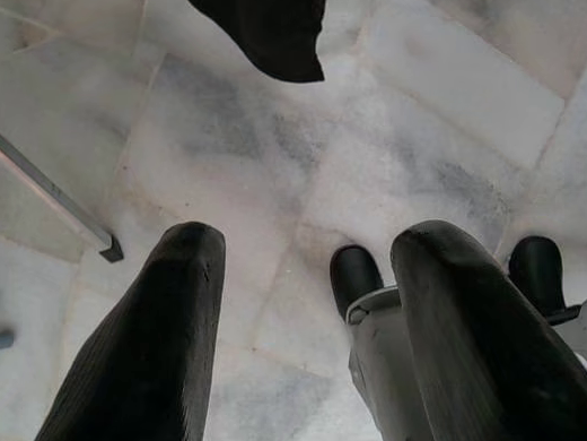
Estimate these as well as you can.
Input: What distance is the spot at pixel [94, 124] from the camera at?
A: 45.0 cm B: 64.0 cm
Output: B
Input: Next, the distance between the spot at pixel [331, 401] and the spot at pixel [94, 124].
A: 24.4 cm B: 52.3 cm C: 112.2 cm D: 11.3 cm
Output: B
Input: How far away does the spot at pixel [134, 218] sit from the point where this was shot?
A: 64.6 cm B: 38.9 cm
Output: A
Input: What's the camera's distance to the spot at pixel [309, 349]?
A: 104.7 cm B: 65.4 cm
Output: B
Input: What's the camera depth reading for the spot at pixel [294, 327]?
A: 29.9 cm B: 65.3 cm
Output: B
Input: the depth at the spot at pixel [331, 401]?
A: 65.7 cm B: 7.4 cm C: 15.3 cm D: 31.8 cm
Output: A
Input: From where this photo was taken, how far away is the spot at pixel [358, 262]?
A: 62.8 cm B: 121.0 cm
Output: A
